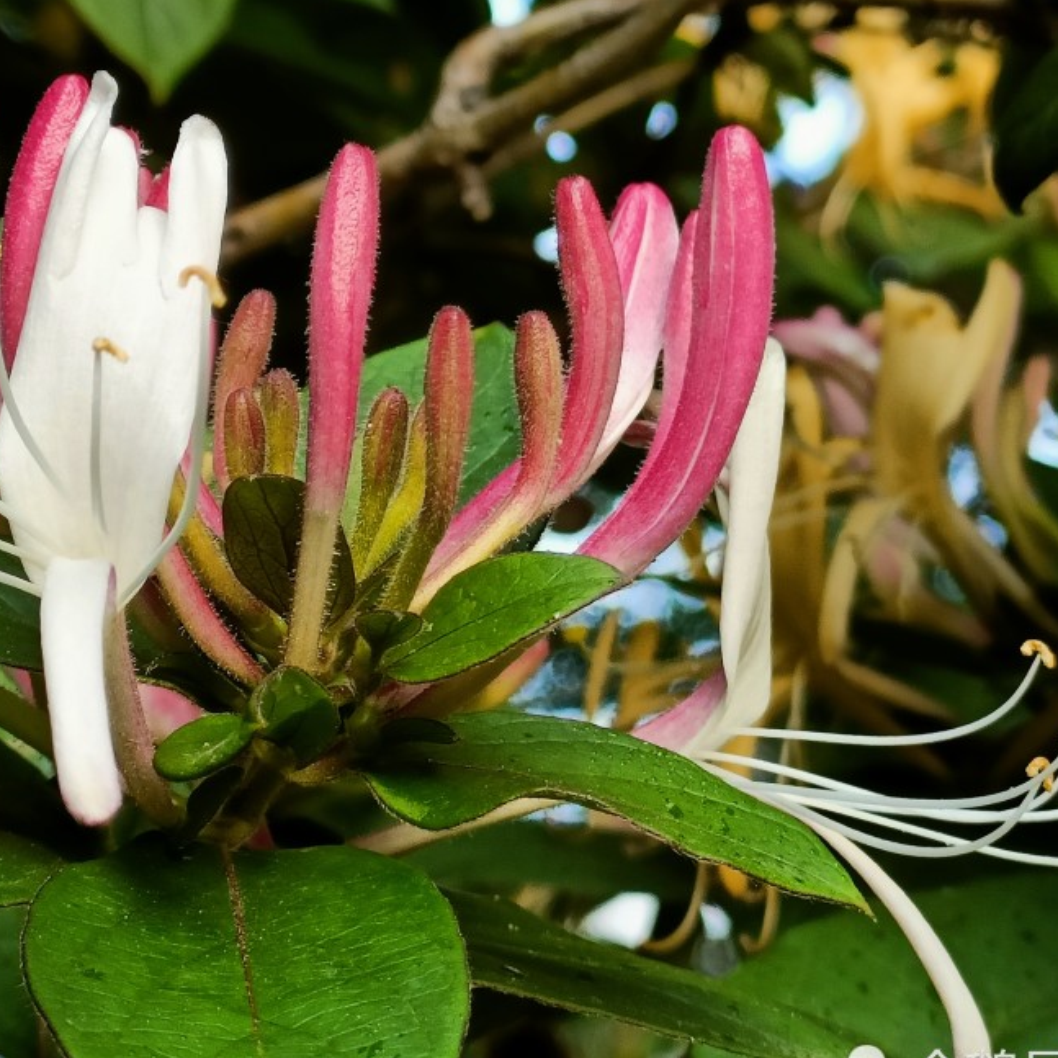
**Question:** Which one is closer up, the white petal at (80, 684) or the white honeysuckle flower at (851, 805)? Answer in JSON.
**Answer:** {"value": "white petal"}

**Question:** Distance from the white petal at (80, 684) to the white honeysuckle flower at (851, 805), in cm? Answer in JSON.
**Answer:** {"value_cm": 6.6}

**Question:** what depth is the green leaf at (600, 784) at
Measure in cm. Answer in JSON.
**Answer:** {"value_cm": 15.6}

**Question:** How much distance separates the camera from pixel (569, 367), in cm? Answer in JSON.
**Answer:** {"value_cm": 17.8}

